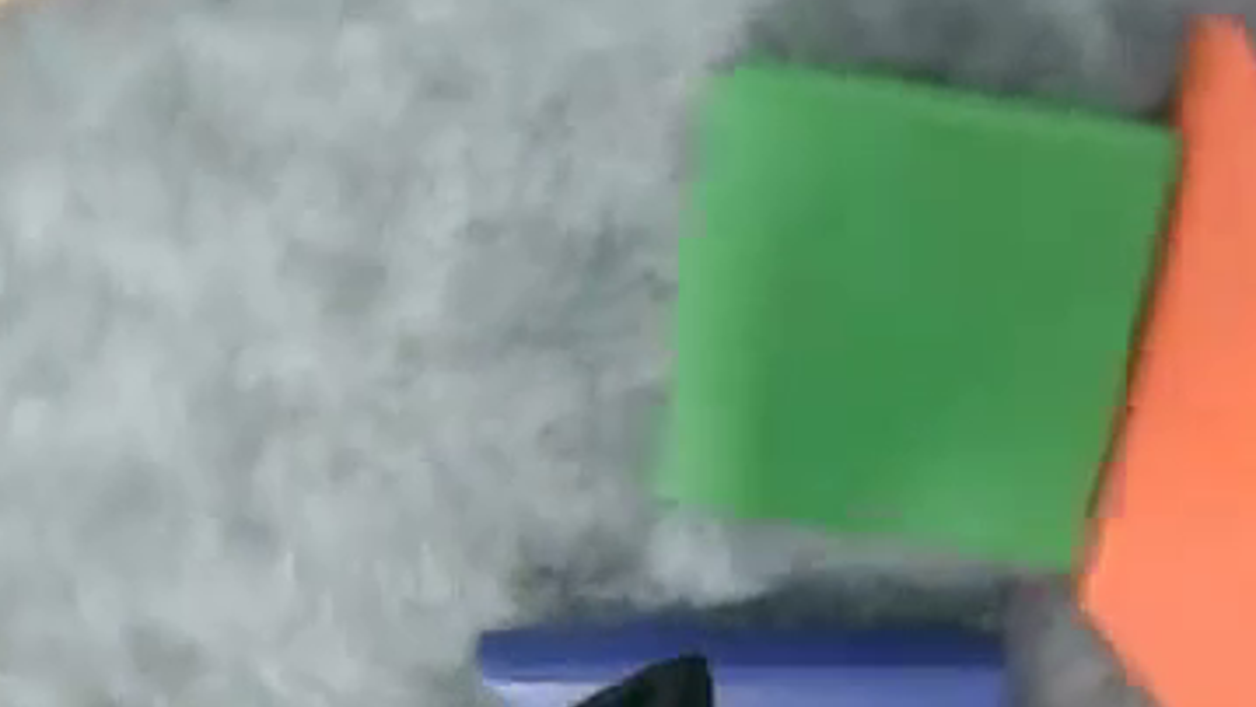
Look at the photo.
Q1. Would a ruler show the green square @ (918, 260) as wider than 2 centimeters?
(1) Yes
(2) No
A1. 1

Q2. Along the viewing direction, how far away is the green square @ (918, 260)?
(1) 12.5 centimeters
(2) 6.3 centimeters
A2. 1

